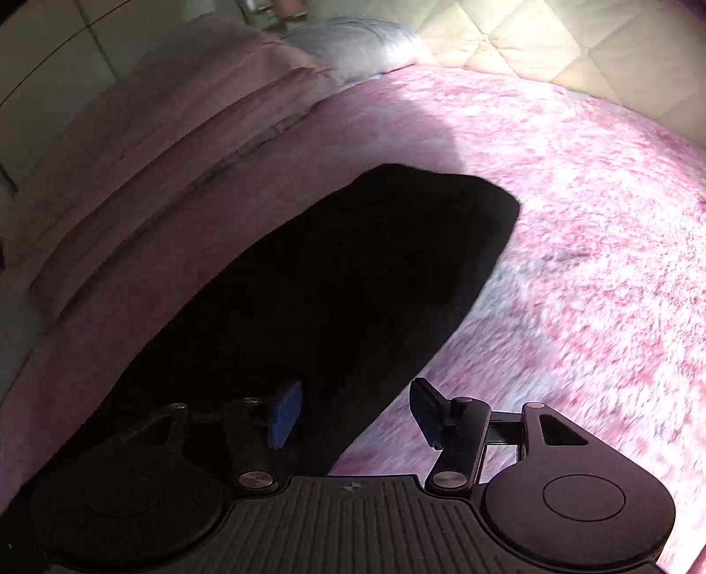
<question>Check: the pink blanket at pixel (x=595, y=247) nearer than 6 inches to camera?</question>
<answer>Nope.</answer>
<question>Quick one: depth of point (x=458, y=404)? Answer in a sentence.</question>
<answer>The depth is 3.9 inches.</answer>
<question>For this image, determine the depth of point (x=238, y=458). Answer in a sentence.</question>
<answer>Its depth is about 2.7 inches.</answer>
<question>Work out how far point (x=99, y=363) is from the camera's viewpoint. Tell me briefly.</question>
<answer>Estimated at 14.6 inches.</answer>
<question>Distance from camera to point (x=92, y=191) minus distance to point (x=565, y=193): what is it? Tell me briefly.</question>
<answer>4.4 inches behind.</answer>
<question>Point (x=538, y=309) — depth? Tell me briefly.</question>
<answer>Estimated at 9.8 inches.</answer>
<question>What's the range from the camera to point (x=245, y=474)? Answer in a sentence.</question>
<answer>It's roughly 2.4 inches from the lens.</answer>
